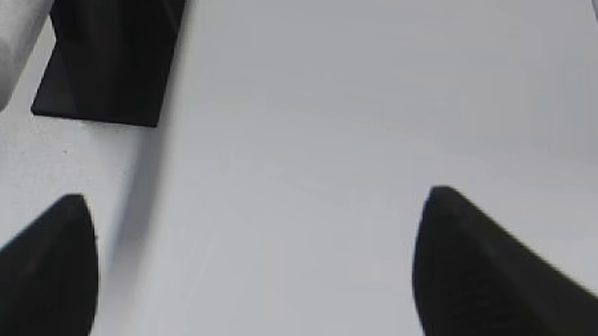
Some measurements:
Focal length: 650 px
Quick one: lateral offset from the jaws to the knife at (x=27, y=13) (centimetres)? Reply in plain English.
Maybe 9.1 centimeters to the left.
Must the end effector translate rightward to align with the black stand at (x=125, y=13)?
No
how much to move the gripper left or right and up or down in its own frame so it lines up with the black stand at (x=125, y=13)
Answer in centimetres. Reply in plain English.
It's 7.9 centimeters to the left and 4.3 centimeters down in the gripper's frame.
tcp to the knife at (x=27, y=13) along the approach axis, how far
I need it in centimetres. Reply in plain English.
About 15.9 centimeters, forward only.
